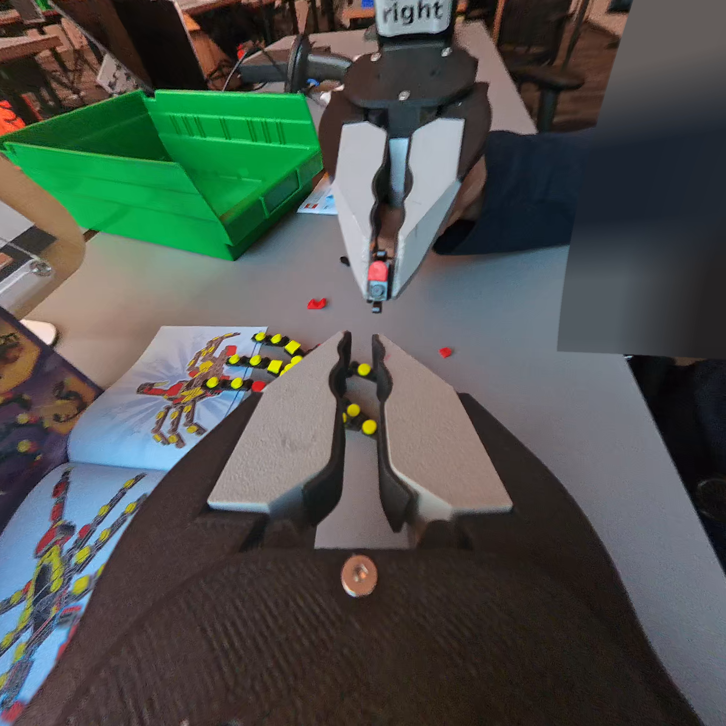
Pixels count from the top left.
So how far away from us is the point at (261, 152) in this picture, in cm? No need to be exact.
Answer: It's 43cm away.
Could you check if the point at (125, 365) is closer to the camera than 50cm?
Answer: Yes.
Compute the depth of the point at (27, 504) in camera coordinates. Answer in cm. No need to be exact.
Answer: It's 18cm away.
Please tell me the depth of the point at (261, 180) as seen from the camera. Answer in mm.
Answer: It's roughly 463mm from the lens.
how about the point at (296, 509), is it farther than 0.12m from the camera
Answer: No.
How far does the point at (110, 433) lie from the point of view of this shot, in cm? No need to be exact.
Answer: 21cm from the camera.
